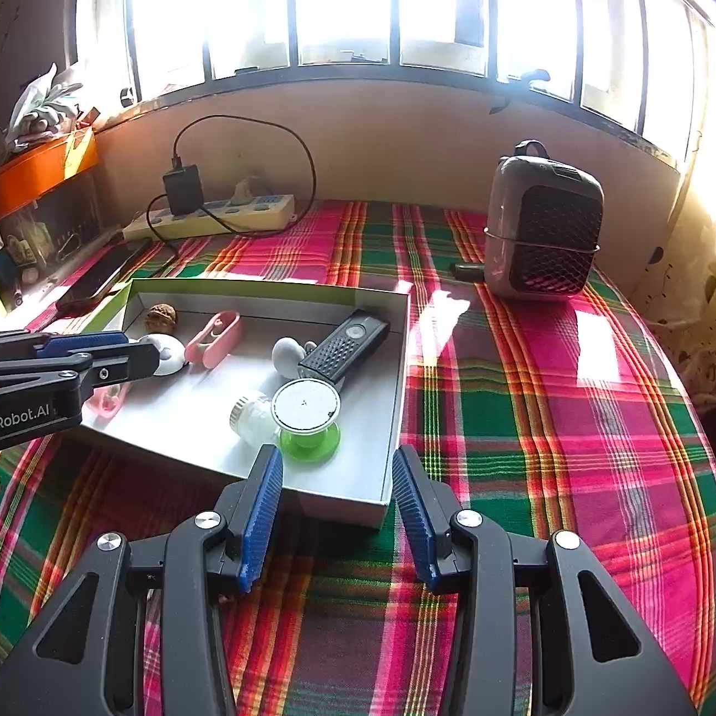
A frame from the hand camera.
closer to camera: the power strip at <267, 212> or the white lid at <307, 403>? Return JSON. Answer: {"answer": "white lid"}
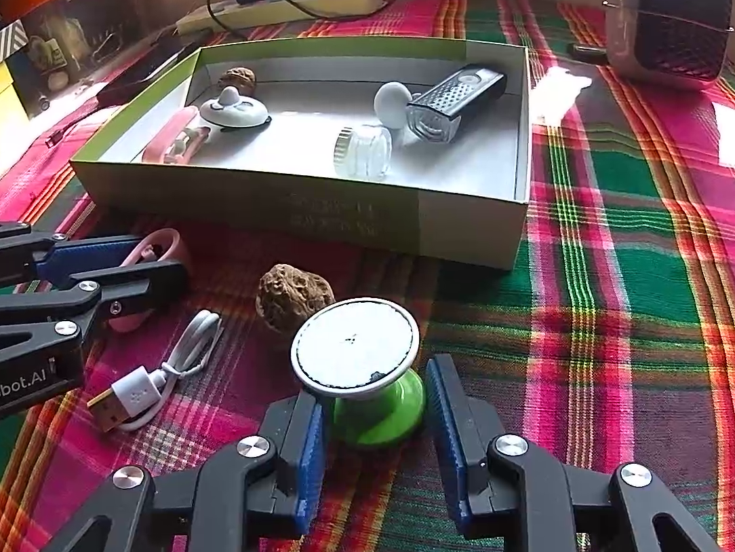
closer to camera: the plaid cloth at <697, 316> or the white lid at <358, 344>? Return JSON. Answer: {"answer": "white lid"}
